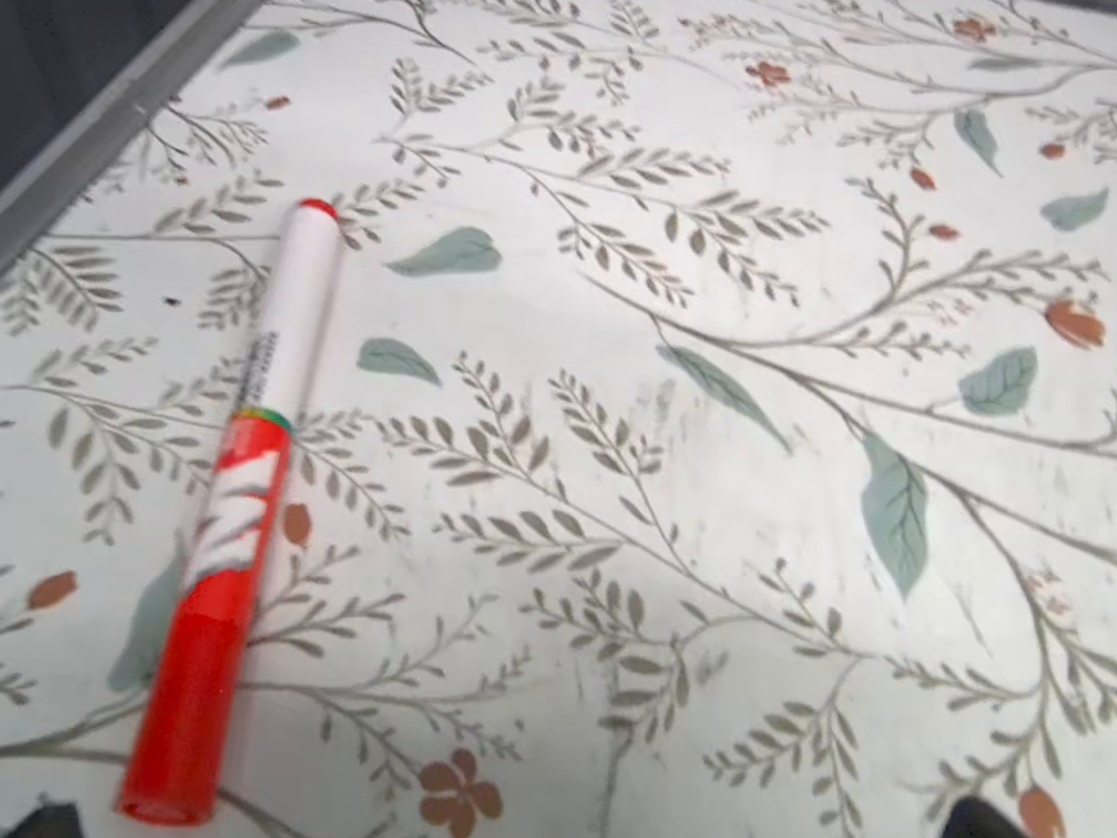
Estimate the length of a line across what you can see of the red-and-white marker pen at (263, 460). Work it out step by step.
Real span ≈ 14.1 cm
Endpoints: (160, 825), (335, 210)
Span in the image = √((335 - 160)² + (825 - 210)²) = 639 px
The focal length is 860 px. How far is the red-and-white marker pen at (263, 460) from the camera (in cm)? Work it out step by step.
Depth = focal length · real span / span in the image = 860 · 14.1 / 639 = 19.0 cm
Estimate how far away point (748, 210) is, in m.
0.261
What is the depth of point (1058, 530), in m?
0.197
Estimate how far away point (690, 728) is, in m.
0.166
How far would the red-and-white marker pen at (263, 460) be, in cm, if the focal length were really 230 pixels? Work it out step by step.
Depth = focal length · real span / span in the image = 230 · 14.1 / 639 = 5.1 cm
